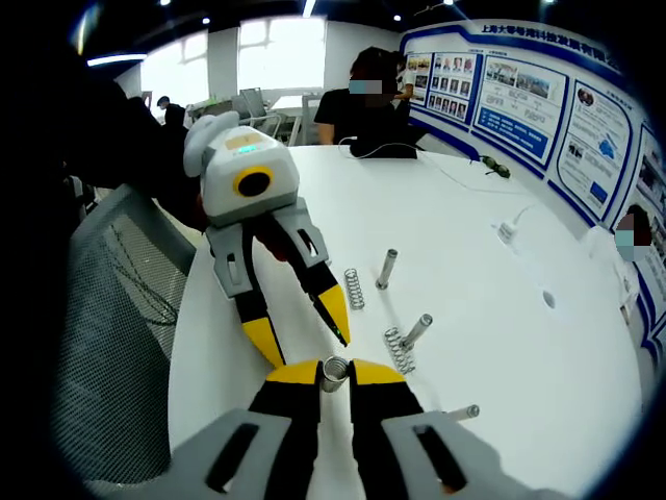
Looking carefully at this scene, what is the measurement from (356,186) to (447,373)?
1.280 feet

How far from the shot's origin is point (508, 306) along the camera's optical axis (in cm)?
25.0

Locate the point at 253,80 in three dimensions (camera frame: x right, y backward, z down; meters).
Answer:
(-1.569, -2.919, -3.327)

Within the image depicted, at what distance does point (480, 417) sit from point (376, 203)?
0.388 m

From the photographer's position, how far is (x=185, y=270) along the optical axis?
28.2cm

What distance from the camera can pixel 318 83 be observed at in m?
3.278

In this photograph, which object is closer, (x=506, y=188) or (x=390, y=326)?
(x=390, y=326)

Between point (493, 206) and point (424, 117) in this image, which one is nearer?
point (493, 206)

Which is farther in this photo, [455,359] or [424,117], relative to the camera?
[424,117]

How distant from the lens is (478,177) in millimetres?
621

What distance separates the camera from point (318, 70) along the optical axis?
3.054 metres

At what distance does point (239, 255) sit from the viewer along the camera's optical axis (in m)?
0.156

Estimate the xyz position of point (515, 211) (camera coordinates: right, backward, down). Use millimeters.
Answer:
(528, -478, -133)

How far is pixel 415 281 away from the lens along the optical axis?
279 millimetres

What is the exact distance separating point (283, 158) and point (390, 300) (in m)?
0.198

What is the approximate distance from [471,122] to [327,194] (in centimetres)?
275.5

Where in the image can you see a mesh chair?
(114, 313)

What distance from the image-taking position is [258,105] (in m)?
1.825
